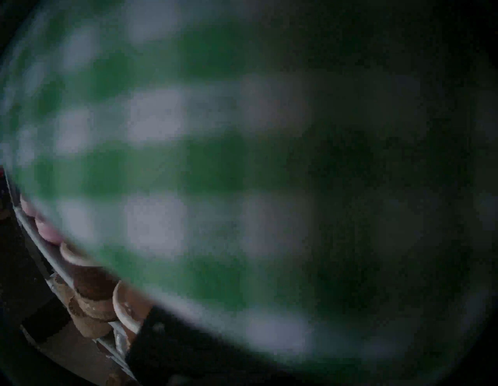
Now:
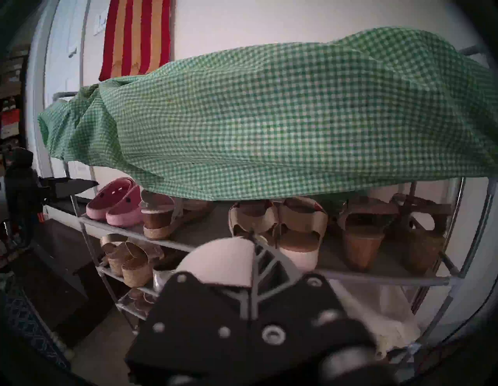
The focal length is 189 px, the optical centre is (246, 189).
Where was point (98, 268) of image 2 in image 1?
[47, 281]
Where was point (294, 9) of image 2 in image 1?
out of view
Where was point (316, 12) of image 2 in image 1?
out of view
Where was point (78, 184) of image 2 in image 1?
out of view
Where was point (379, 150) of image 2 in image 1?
out of view
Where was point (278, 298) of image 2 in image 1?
on the gripper
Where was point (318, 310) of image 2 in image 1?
on the gripper
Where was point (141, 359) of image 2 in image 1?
on the gripper
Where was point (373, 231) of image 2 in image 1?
out of view
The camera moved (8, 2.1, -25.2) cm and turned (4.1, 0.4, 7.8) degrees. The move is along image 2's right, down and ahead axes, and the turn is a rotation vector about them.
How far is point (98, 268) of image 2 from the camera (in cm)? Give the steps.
Match in image 1: (47, 281)
Lens distortion: too large to triangulate
Depth by eye ≈ 51.8 cm
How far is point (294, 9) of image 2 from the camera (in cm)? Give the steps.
Match in image 1: out of view, so can't triangulate
Depth by eye ≈ 41.2 cm
